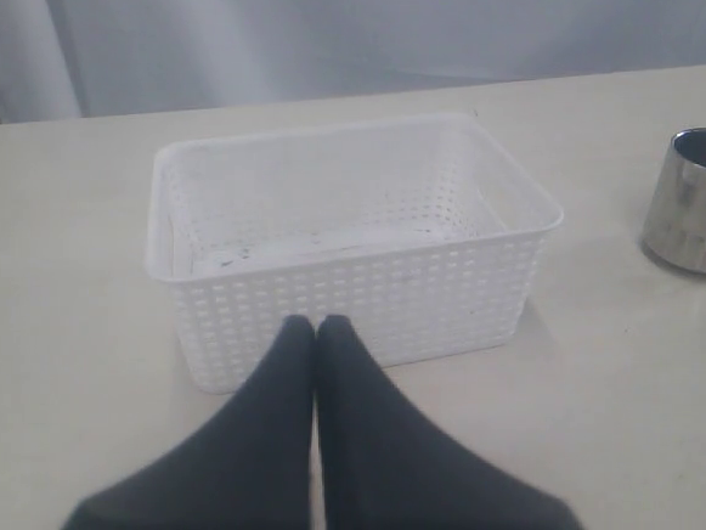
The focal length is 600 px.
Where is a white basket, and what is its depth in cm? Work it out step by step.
Location: (359, 294)
Edge pixels: (148, 273), (554, 229)
Apparent size = sqrt((554 - 148)^2 + (273 - 229)^2) = 408 px
Actual size: about 20.0 cm
Depth = focal length * actual size / apparent size = 600 * 20.0 / 408 = 29.4 cm
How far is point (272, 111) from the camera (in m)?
0.676
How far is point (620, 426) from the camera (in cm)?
31.1
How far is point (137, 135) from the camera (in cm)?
63.2
